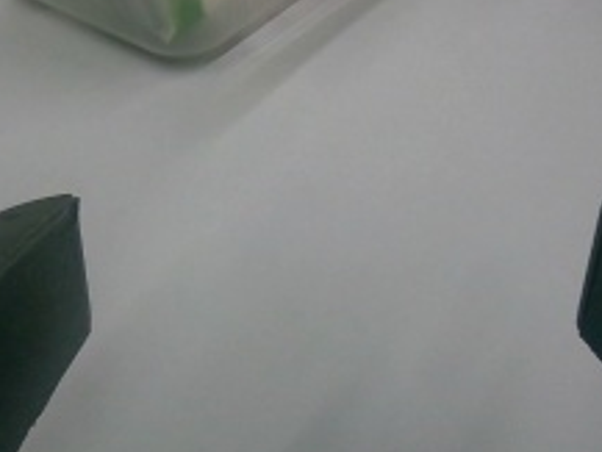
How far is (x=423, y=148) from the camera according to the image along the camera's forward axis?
0.679ft

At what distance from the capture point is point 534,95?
22.3 centimetres

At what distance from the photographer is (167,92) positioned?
236 mm

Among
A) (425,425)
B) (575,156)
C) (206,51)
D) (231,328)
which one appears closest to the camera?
(425,425)

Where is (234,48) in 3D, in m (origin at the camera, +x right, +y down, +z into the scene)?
(-0.028, -0.074, 0.253)

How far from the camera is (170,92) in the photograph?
0.24 m

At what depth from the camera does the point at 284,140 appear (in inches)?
8.40

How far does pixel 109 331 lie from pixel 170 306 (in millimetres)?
18

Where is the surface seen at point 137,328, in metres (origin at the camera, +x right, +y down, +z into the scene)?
(-0.045, 0.028, 0.164)

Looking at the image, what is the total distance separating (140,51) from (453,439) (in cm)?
19.9

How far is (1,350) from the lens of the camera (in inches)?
2.88

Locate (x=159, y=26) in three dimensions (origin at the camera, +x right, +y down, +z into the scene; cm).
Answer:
(-5.4, -7.6, 23.0)

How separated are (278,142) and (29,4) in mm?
162

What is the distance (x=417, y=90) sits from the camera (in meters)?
0.23

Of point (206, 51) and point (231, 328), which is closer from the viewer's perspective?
point (231, 328)

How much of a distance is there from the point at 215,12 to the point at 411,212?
112 mm

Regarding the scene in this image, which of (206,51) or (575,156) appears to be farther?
(206,51)

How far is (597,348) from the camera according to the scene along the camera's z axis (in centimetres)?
9.6

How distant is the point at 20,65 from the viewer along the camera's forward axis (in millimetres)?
254

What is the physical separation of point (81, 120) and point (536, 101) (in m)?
0.17

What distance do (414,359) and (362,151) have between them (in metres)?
0.08

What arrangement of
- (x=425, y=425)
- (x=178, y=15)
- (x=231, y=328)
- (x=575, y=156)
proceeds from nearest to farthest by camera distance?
(x=425, y=425), (x=231, y=328), (x=575, y=156), (x=178, y=15)

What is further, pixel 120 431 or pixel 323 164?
pixel 323 164
